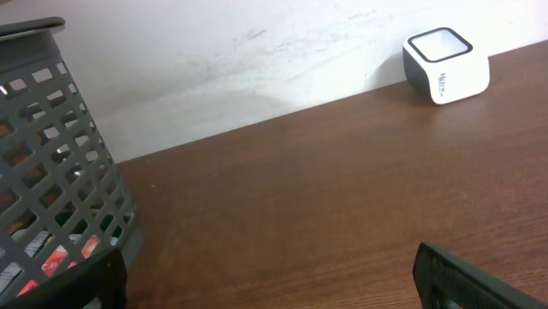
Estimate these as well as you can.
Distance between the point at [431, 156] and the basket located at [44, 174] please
43 centimeters.

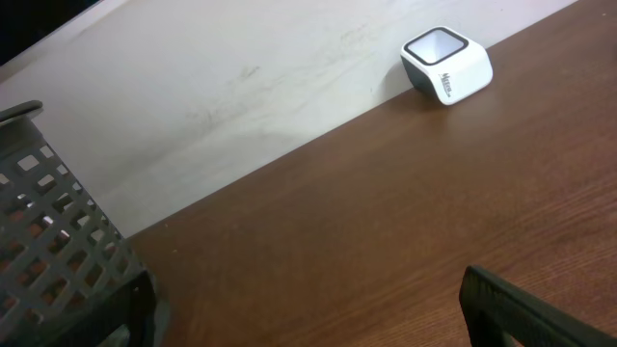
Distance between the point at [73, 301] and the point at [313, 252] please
23 centimeters.

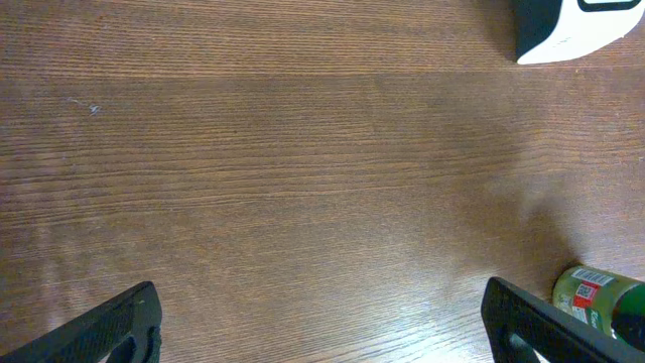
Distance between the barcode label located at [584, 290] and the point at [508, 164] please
14 centimeters.

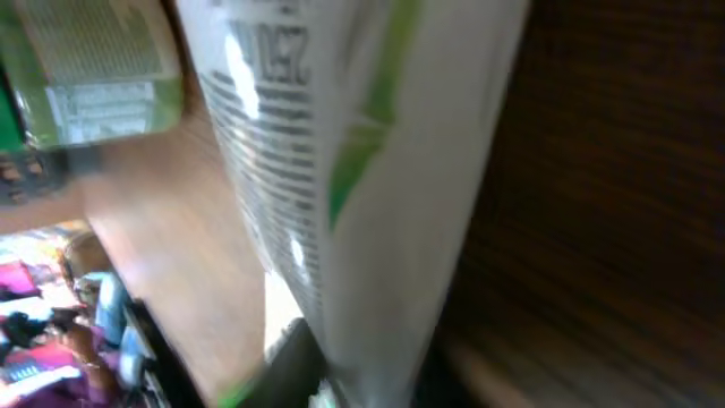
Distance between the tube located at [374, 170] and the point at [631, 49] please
4 centimeters.

